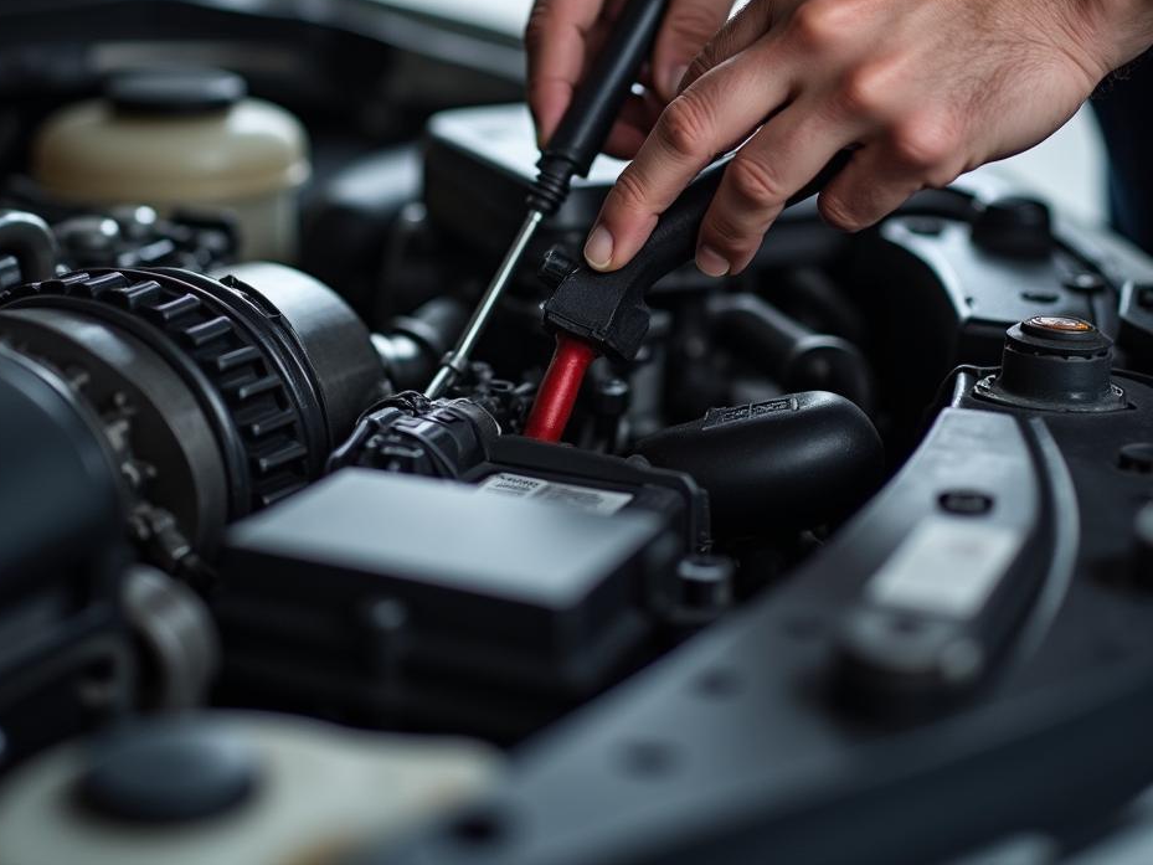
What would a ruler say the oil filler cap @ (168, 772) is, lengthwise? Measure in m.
0.057 metres

